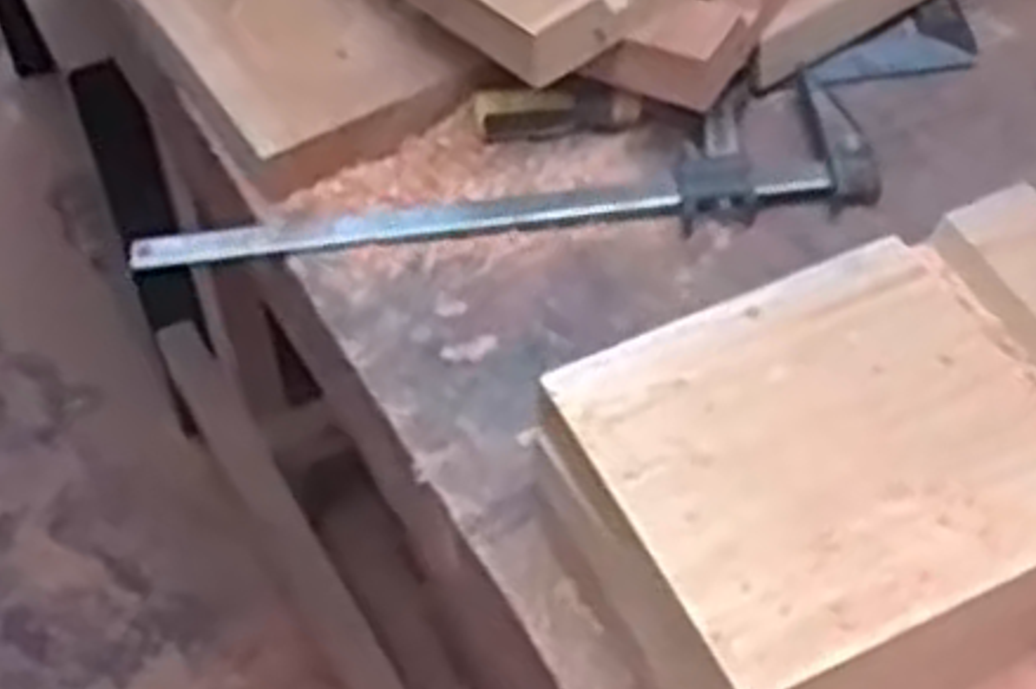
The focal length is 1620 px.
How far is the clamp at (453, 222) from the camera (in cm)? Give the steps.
Opposite edges: (134, 241), (875, 161)
Actual size ≈ 40.6 cm
Size in pixels = √((875 − 134)² + (241 − 161)²) = 745 px
Depth = focal length × actual size ÷ size in pixels = 1620 × 40.6 ÷ 745 = 88.3 cm
